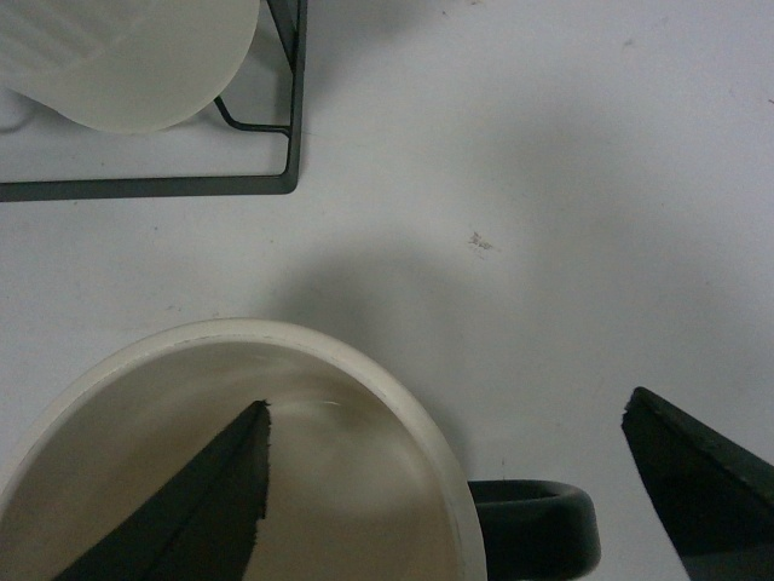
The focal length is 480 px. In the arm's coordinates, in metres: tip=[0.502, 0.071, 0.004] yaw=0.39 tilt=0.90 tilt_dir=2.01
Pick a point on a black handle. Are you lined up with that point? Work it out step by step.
Black handle: at (532, 527)
Going straight down, the gripper lands at: (425, 404)
Gap right in the picture ≈ 0.021 m
Gap up in the picture ≈ -0.024 m
Picture right, in the arm's axes = (cos(yaw), sin(yaw)) = (cos(0.39), sin(0.39)) = (0.925, 0.380)
Picture up, in the arm's axes = (-sin(yaw), cos(yaw)) = (-0.380, 0.925)
Move = gap right * picture right + gap up * picture up = 0.021 * (0.925, 0.380) + (-0.024) * (-0.380, 0.925) = (0.029, -0.014) m
Target = tip + move = (0.502, 0.071) + (0.029, -0.014) = (0.531, 0.057) m
Distance to move = sqrt(0.029^2 + (-0.014)^2) = 0.032 m
Lined up (within 0.02 m)? 0.032 >= 0.02, so no
